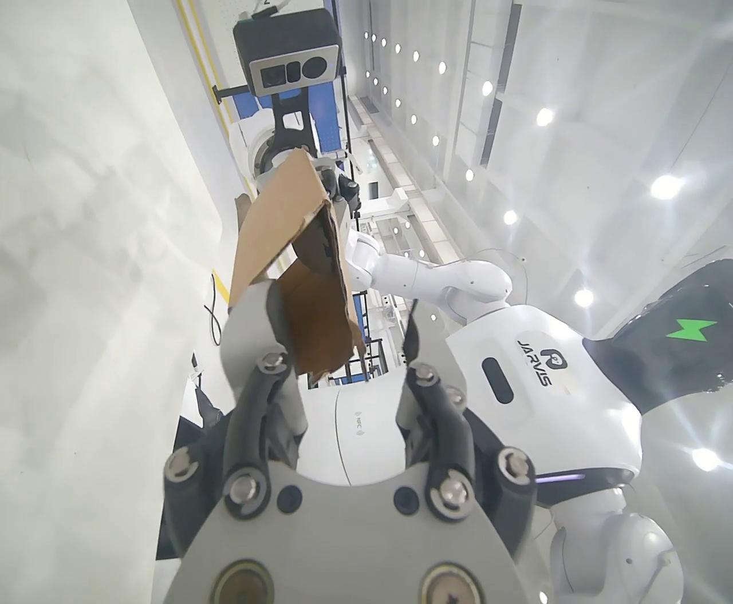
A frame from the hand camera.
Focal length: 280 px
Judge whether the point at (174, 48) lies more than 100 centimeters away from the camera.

yep

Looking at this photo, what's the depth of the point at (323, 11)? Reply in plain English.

That's 16.6 centimeters.

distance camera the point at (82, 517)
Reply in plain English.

It's roughly 19.9 centimeters from the lens.

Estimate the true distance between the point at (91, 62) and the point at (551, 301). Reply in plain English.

Close to 560.1 centimeters.

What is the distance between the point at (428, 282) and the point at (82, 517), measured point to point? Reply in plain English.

Approximately 60.1 centimeters.

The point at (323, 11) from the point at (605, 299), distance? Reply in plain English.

approx 501.8 centimeters

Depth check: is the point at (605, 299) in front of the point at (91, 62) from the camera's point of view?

nope

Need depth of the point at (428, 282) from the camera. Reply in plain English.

The depth is 59.8 centimeters.

